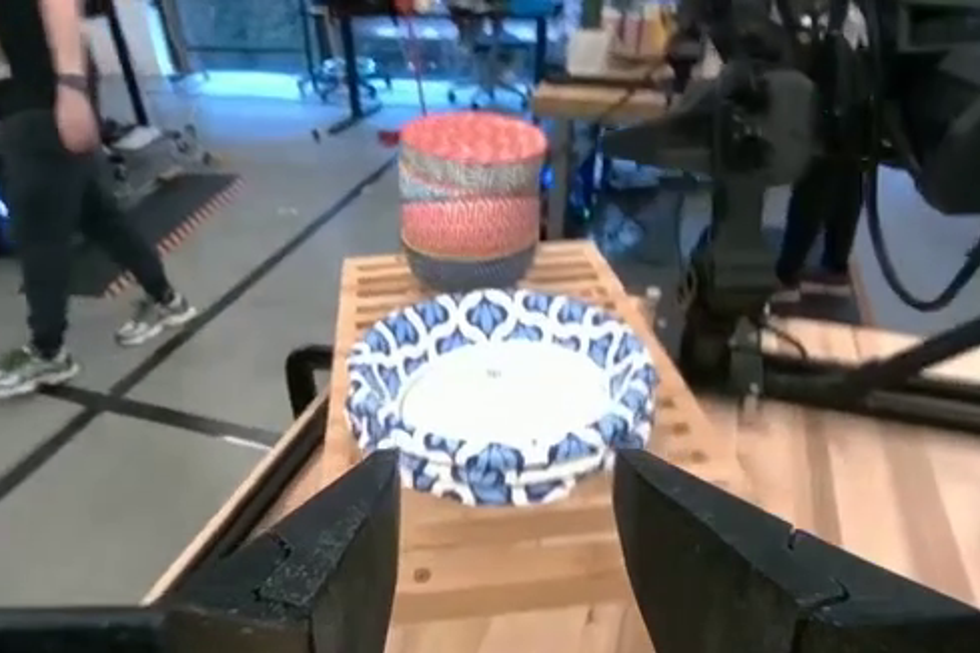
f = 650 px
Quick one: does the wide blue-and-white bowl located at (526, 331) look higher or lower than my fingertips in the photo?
higher

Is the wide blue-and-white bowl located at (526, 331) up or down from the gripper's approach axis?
down

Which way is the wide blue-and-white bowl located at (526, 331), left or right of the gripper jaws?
right

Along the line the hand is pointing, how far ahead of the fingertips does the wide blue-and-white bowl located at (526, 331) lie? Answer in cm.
34.7 centimetres

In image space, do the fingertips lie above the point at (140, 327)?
no

